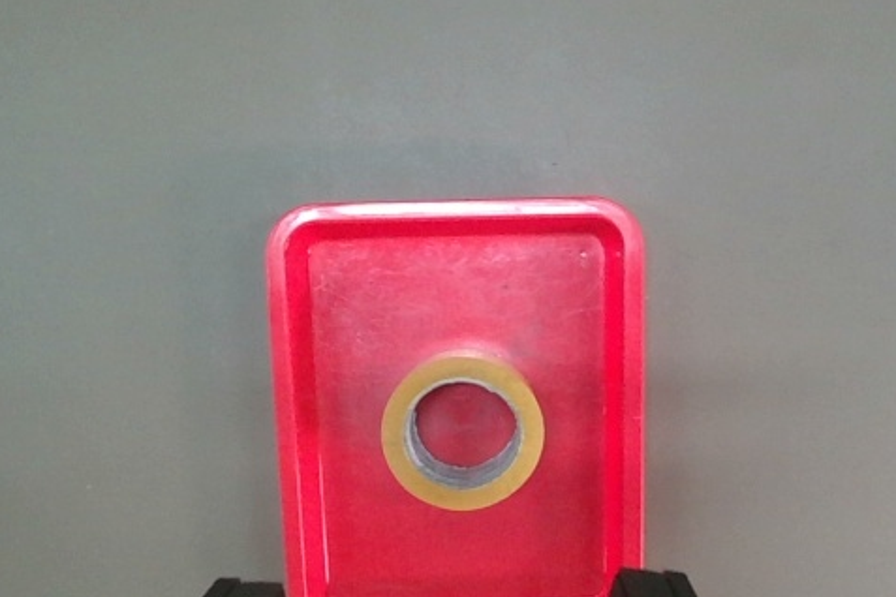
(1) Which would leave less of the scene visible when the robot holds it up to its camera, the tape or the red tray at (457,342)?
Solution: The red tray.
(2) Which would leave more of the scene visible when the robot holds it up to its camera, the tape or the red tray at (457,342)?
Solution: The tape.
